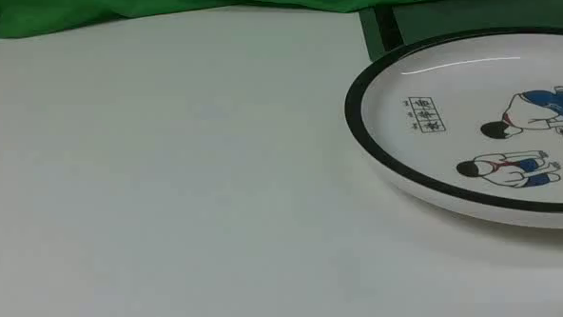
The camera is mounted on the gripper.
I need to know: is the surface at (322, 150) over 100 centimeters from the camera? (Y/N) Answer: N.
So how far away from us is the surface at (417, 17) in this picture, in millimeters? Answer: 582 millimeters.
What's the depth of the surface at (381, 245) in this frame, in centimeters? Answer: Close to 37.3 centimeters.
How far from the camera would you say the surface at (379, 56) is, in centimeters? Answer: Around 53.7 centimeters.
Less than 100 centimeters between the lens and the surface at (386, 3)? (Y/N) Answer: Y.
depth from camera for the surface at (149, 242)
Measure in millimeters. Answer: Approximately 385 millimeters.
